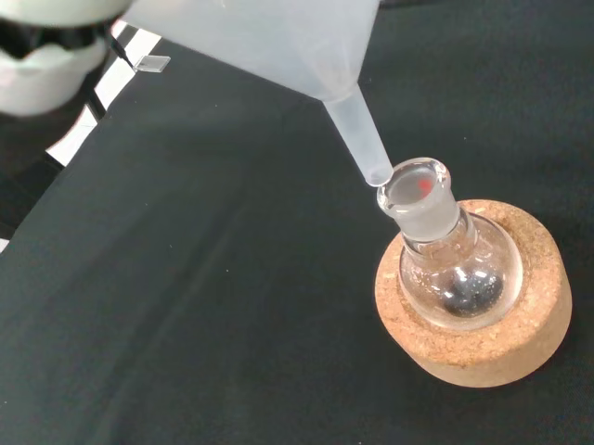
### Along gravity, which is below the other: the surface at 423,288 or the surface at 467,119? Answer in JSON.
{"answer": "surface at 467,119"}

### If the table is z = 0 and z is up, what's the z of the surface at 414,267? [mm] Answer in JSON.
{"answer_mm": 51}

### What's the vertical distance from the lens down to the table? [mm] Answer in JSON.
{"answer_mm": 247}

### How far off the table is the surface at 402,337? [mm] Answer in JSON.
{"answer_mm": 33}

